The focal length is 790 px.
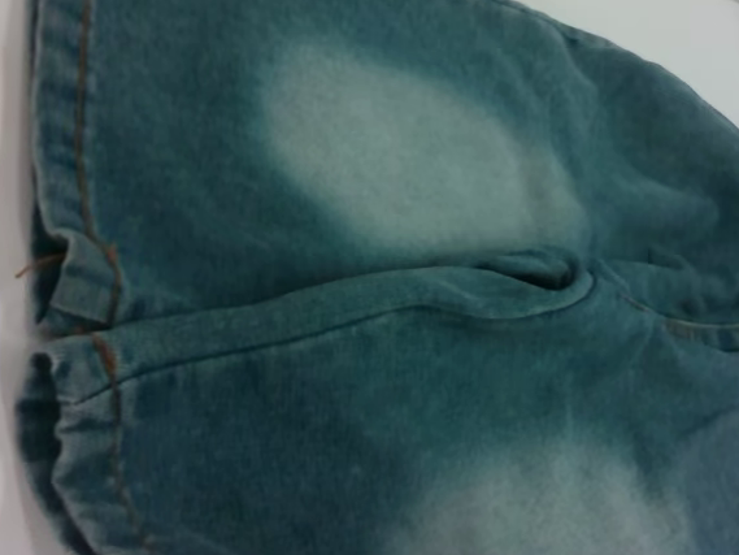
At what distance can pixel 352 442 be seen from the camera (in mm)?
246

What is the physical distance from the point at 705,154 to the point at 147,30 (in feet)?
1.001

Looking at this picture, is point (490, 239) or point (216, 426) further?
point (490, 239)

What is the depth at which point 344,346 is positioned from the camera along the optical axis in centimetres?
24.4

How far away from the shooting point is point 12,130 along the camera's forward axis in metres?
0.220

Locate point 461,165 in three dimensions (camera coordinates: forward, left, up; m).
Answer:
(0.347, -0.040, 0.049)

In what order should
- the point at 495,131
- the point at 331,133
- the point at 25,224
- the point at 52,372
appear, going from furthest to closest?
the point at 495,131 → the point at 331,133 → the point at 25,224 → the point at 52,372

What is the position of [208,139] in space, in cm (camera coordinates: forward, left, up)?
(26.0, 5.3, 4.5)

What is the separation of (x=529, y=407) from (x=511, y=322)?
0.158 ft

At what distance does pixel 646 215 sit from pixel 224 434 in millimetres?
270

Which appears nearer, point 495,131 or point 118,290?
point 118,290

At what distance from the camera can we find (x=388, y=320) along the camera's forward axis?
0.834 feet

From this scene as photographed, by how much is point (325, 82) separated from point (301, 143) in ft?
0.117

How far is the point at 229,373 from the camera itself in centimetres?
21.9

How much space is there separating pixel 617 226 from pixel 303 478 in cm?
22.7

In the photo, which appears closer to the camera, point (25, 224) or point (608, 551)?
point (25, 224)

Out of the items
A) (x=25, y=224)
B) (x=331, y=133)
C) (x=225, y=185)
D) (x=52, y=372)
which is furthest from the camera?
(x=331, y=133)

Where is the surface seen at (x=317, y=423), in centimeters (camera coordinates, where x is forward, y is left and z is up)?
(23.8, 1.6, -4.4)

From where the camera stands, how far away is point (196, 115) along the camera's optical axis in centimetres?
26.0

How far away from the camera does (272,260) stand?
257mm

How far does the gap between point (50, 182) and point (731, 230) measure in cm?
35.0

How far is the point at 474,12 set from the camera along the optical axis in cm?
39.4

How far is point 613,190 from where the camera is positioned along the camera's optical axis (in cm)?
40.1
